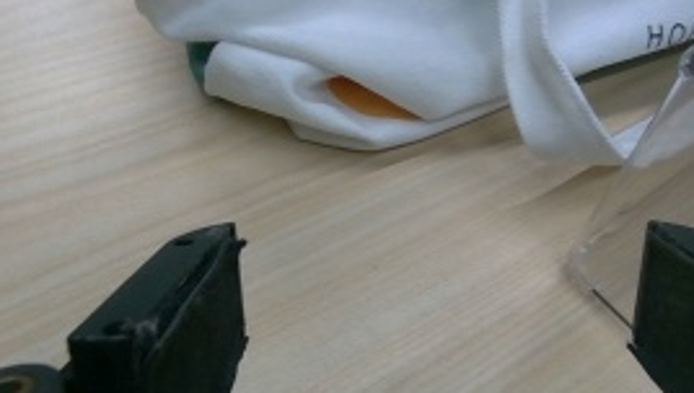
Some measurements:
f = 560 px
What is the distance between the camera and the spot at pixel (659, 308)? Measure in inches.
3.3
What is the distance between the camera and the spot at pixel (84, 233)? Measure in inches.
6.9
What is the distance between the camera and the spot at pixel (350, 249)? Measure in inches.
6.9
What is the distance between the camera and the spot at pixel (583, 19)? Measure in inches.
8.0
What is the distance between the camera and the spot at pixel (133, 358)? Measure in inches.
2.6
